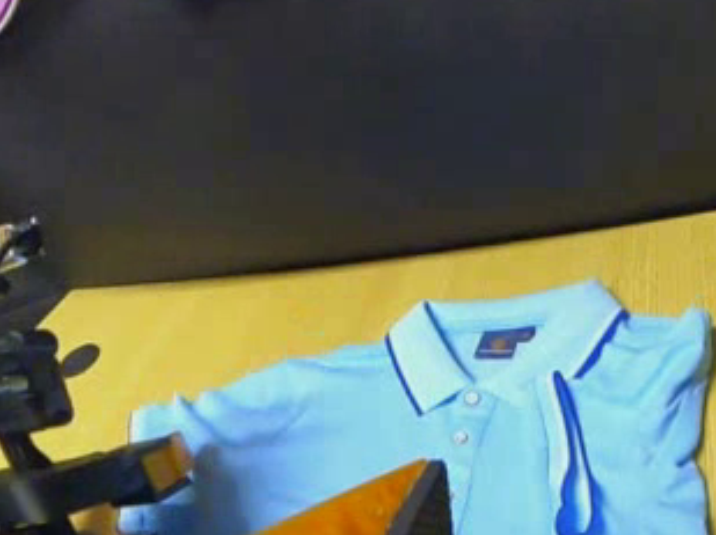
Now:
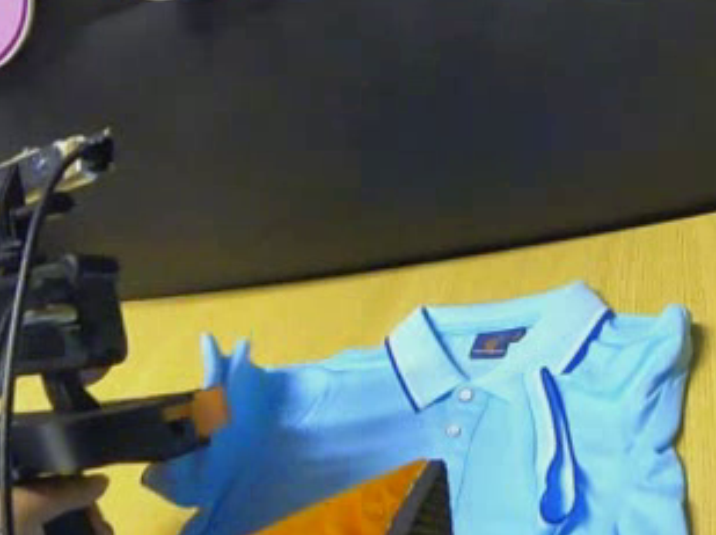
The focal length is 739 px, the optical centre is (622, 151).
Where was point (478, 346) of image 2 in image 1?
[484, 345]
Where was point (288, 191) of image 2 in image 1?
[286, 177]
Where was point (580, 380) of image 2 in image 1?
[594, 385]
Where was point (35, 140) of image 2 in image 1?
[24, 121]
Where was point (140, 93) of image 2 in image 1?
[131, 73]
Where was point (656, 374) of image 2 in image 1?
[676, 381]
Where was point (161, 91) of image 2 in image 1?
[153, 71]
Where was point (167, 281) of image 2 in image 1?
[160, 267]
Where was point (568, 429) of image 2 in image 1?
[582, 438]
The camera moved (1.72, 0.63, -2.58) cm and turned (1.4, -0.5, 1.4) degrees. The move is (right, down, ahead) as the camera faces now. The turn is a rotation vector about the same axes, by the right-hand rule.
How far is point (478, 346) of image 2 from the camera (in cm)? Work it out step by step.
Match in image 1: (484, 345)
Lens distortion: too large to triangulate
Depth by eye ≈ 51.7 cm
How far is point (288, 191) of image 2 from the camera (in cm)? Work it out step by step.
Match in image 1: (286, 177)
Lens distortion: too large to triangulate
Depth by eye ≈ 59.8 cm
